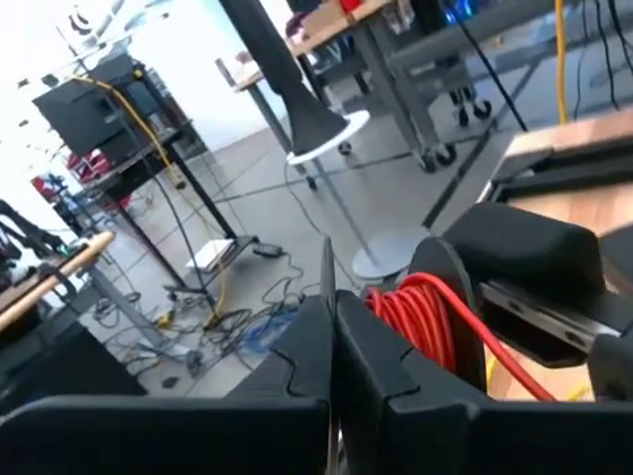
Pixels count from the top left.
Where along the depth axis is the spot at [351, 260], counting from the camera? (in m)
2.15
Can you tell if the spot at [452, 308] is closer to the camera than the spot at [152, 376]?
yes
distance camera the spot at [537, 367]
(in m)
0.33
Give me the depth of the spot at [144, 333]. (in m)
2.33
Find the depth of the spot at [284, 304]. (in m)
2.13
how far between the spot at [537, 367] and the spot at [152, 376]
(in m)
2.25
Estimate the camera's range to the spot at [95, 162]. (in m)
2.43
